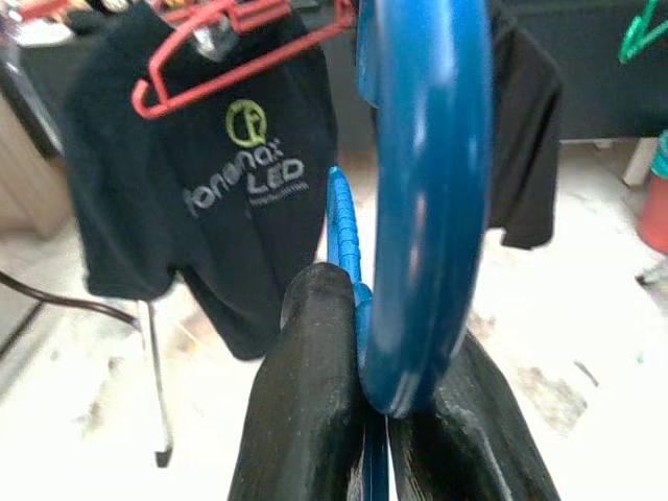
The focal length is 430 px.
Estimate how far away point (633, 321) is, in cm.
96.8
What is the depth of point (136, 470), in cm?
83.2
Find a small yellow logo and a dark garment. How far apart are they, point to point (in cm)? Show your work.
Small yellow logo: pixel (246, 117), depth ≈ 48.1 cm
Dark garment: pixel (207, 192), depth ≈ 48.6 cm
Offset across the image ≈ 9.6 cm
Depth offset = 48.6 - 48.1 = 0.5 cm
Straight-line distance = √(offset across the image² + depth offset²) = √(9.6² + 0.5²) = 9.6 cm
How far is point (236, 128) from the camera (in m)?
0.480
